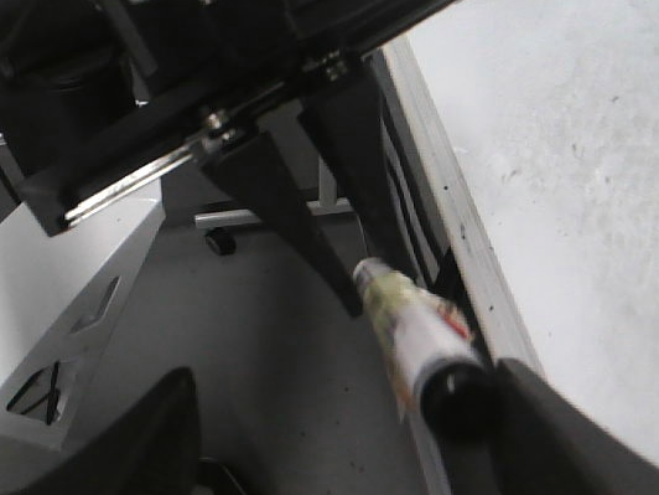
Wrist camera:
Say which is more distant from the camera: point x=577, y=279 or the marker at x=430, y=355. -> The farther one is point x=577, y=279.
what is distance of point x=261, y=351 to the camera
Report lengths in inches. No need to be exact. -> 46 inches from the camera.
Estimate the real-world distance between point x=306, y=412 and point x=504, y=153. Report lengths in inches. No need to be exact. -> The distance is about 34 inches.
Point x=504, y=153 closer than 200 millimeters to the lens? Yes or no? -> no
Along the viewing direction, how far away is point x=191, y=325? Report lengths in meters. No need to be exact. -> About 1.23 meters from the camera.
